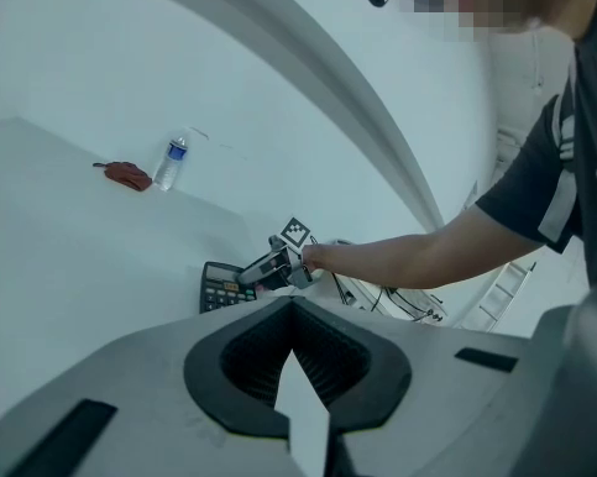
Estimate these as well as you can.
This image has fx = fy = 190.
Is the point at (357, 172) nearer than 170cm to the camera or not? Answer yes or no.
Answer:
Yes
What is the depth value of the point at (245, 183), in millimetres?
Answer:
Approx. 640mm
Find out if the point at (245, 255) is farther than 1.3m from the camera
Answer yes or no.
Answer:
No
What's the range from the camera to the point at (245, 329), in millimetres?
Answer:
Approx. 76mm
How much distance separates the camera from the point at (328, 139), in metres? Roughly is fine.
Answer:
Approx. 0.66m
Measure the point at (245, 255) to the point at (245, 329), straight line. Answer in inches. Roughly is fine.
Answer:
Approx. 20in
